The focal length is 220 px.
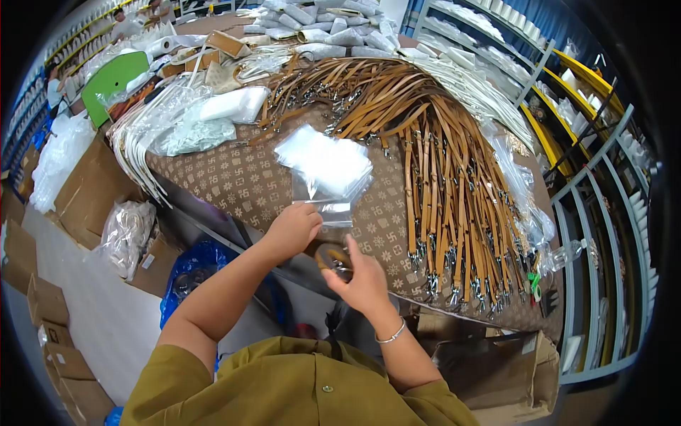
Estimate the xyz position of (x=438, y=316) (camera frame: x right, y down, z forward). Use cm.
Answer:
(46.8, 43.8, 81.3)

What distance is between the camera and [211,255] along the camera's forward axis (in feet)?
3.115

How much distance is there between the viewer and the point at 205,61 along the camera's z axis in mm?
626

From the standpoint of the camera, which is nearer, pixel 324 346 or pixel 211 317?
pixel 211 317

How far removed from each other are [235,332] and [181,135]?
0.541m

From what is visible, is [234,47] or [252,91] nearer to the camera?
[252,91]

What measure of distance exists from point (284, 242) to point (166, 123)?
1.918 feet

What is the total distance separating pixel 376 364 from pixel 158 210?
119.1 cm

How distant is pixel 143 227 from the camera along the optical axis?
0.637 m

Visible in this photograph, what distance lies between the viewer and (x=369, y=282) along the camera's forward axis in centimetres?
32.9

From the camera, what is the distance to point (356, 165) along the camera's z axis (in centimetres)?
48.0

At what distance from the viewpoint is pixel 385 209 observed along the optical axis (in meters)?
0.482

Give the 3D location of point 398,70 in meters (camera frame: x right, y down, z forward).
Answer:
(0.235, -0.518, 0.622)

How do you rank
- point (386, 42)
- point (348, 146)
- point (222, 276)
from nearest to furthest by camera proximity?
point (222, 276) → point (348, 146) → point (386, 42)

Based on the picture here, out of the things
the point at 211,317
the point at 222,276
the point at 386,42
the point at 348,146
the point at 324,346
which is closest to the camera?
the point at 211,317

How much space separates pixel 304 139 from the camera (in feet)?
1.676

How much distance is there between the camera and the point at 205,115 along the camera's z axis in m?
0.483

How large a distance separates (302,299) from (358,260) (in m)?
0.823

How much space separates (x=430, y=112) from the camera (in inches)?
24.80

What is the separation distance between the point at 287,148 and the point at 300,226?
241 mm

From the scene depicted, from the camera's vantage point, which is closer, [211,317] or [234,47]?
[211,317]

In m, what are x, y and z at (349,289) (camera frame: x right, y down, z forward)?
(0.027, 0.111, 0.326)

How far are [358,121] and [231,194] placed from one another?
39.3 centimetres
